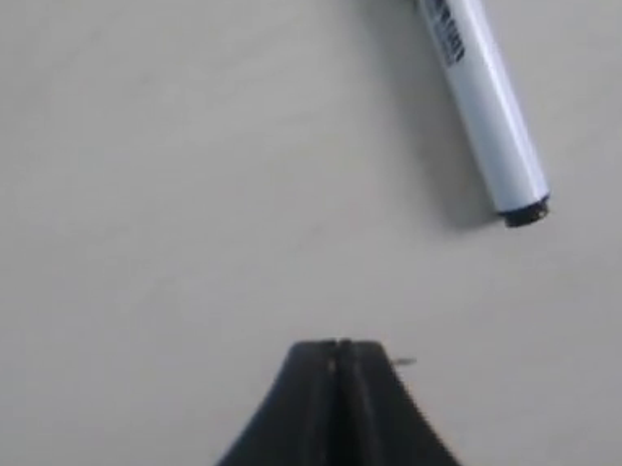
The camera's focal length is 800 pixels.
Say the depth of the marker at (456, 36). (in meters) Close to 0.217 meters.
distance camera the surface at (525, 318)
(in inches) Depth: 9.6 inches.
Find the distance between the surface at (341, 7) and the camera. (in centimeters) Estimated at 22.3 centimeters.
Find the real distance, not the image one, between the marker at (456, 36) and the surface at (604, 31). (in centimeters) Best guess: 4.7 centimeters.
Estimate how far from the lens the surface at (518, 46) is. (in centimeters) It's about 22.8 centimeters away.
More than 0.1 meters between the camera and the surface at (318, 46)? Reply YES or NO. YES
